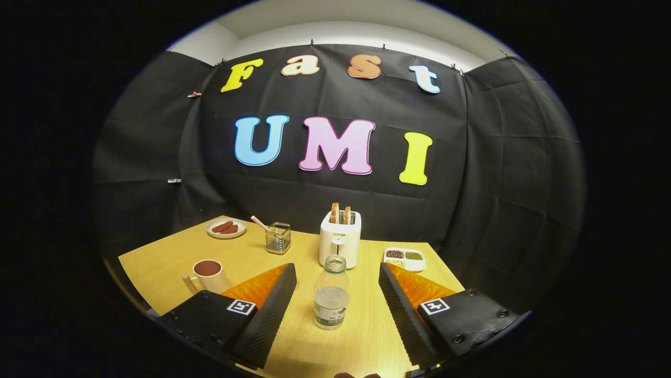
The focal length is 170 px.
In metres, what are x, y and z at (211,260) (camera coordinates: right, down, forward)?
(-0.298, 0.172, 0.287)

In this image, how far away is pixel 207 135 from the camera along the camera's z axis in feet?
2.680

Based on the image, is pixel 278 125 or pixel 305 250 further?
pixel 278 125

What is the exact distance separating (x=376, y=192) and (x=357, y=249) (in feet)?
1.313

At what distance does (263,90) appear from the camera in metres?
0.766

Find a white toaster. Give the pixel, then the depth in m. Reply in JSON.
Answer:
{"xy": [340, 240], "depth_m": 0.476}

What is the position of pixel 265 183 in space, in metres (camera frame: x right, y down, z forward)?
(-0.391, -0.075, 0.838)

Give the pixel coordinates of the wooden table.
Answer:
(361, 331)

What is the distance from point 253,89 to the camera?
2.514 feet

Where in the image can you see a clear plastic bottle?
(331, 294)

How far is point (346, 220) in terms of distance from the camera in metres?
0.547

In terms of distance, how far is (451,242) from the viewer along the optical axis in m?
0.819

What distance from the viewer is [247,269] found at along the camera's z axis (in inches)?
16.65

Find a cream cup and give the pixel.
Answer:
(208, 275)

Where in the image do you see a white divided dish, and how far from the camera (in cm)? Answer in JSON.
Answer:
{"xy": [405, 258], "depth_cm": 53.0}

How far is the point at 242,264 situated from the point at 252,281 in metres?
0.458

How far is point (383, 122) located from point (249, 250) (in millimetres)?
889

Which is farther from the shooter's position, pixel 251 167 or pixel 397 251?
pixel 251 167

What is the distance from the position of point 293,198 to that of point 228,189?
429 millimetres

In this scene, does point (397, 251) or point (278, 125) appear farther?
point (278, 125)

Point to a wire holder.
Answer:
[277, 237]

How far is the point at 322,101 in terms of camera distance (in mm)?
771

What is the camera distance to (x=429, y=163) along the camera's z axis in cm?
79.0
